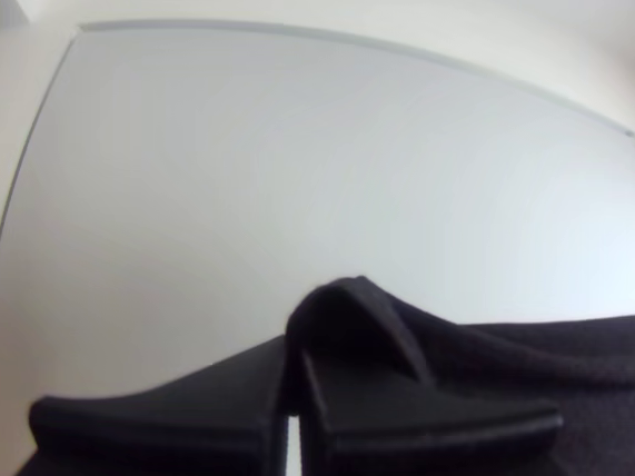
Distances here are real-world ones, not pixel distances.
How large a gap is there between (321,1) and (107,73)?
1.996 ft

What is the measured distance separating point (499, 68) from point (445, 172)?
0.428 m

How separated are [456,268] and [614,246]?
23.34 inches

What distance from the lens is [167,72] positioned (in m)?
0.825

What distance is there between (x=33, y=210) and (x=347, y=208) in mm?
713

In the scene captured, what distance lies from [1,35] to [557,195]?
1781 millimetres

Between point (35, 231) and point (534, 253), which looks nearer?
point (35, 231)

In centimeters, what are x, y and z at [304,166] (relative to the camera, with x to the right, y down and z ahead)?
(-2.7, -15.2, 80.5)

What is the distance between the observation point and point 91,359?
64.0cm

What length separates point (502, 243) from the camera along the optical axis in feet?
2.703

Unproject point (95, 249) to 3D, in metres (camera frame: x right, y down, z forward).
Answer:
(-0.460, 0.023, 0.701)

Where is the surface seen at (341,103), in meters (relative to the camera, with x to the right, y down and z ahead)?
(0.060, -0.313, 0.858)

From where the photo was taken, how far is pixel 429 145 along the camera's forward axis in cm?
86.2

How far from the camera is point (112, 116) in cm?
78.0

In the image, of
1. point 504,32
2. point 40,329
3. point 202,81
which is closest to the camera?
point 40,329

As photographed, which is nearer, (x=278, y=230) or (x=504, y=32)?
(x=278, y=230)

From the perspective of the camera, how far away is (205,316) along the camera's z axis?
0.699 m

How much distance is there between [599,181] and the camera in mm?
935

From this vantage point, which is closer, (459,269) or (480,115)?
(459,269)

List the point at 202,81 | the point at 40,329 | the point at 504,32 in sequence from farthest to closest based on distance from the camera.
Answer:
the point at 504,32, the point at 202,81, the point at 40,329

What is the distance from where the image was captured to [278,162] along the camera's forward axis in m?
0.799

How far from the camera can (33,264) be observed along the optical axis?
2.204 ft

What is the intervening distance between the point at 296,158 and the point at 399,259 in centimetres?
30.4
